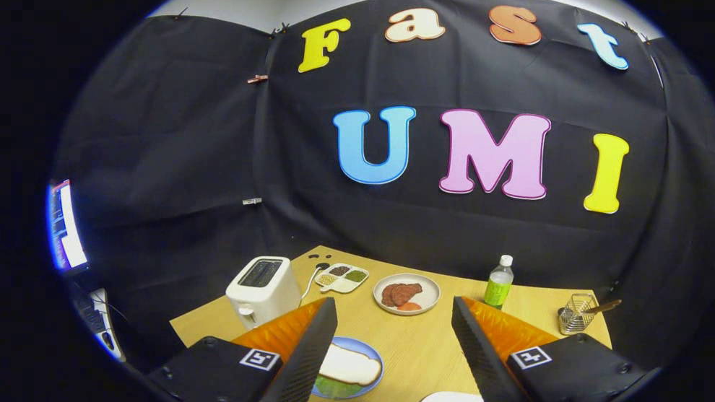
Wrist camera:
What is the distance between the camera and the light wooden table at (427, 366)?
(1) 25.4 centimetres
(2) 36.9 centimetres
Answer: 2
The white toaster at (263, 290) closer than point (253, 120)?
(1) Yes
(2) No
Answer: 1
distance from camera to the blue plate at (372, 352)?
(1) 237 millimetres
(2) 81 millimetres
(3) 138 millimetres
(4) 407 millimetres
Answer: 4
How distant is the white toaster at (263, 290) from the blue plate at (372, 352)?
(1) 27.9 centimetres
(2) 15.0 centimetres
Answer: 1
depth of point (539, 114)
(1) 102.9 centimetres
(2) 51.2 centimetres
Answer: 2
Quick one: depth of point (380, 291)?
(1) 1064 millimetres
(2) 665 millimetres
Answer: 2
